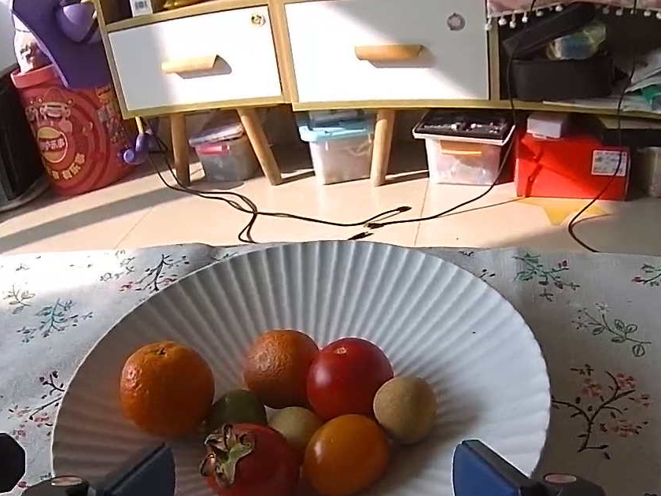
The real width of the brown round fruit at (403,408) is roughly 2.5 centimeters.
In this photo, of the small yellow-orange fruit at (346,455) and the white ribbed plate, the more distant one is the white ribbed plate.
In camera coordinates, the brown round fruit at (403,408) has a depth of 22.4 centimeters.
